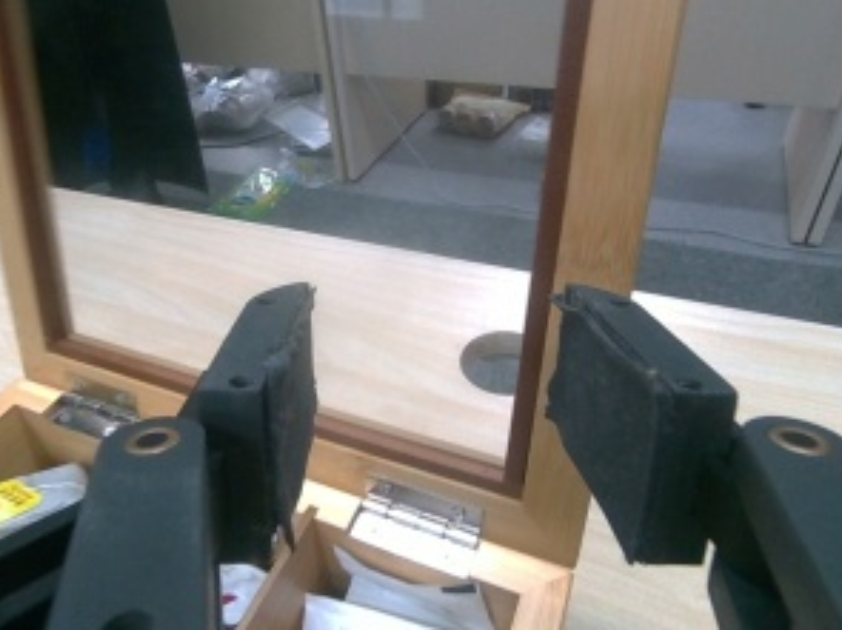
Between the metal hinge at (415, 523) and the lid, the greater distance from the camera belongs to the lid.
Side to side, the width of the metal hinge at (415, 523) is about 2 cm.
Measured end to end, the metal hinge at (415, 523) is approximately 4 cm.
A string stretched from the lid at (132, 277) to the metal hinge at (415, 523) would measure 13 cm.
